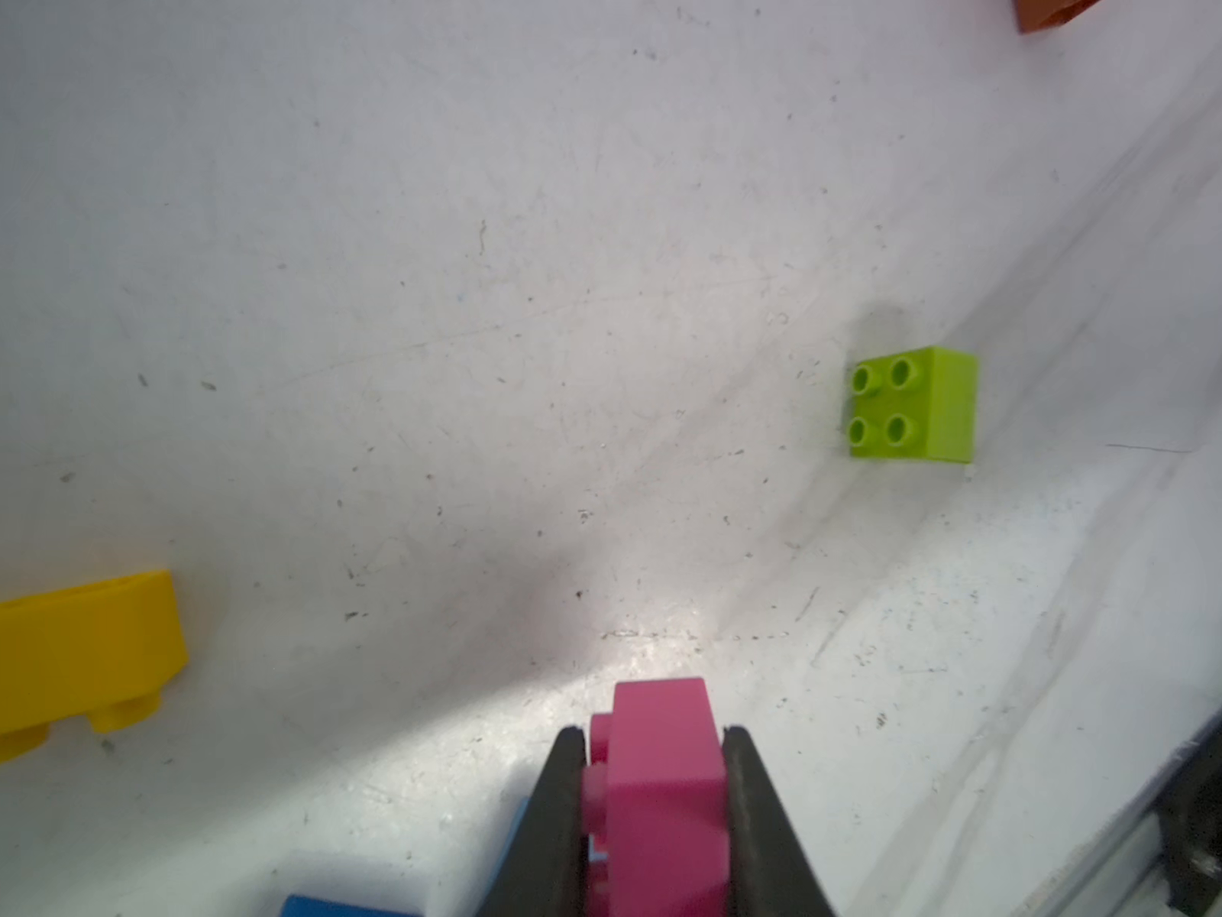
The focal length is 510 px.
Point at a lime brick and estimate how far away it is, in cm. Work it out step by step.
Location: (915, 405)
Endpoints: (908, 460), (915, 350)
Size in pixels = √((915 − 908)² + (460 − 350)²) = 110 px
Physical size ≈ 3.1 cm
Depth = focal length × physical size / size in pixels = 510 × 3.1 / 110 = 14.4 cm
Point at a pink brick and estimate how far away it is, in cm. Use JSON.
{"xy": [660, 795], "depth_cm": 8.0}
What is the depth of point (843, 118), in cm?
17.0
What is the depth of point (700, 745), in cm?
8.9
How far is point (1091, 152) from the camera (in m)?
0.227
